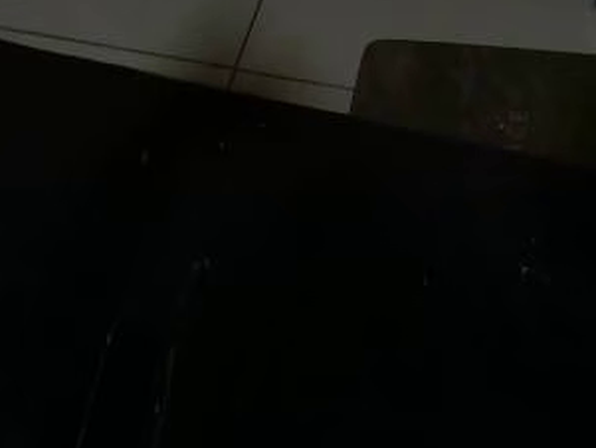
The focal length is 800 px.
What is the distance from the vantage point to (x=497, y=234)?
72.8 cm

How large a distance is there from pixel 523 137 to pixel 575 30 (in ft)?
0.430

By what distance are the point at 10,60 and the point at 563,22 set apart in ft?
2.024

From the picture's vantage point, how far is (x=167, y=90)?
0.869 meters

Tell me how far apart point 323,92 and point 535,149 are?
22.3cm

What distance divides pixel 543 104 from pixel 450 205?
13.7 centimetres

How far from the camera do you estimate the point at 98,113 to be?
2.880 ft

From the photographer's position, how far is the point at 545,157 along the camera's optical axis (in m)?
0.747

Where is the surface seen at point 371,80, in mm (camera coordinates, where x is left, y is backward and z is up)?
(-76, -823, 151)

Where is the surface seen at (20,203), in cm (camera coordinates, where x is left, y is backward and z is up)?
(29.8, -86.0, 2.4)

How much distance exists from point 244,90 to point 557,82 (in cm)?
32.1

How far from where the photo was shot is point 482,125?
774 mm

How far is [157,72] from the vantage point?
2.893ft

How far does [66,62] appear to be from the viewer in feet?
2.979

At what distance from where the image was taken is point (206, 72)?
0.869 metres

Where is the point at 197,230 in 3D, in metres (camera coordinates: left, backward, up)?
(0.100, -0.801, -0.005)

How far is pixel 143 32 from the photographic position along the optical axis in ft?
2.963

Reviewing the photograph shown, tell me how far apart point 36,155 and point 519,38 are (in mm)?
530
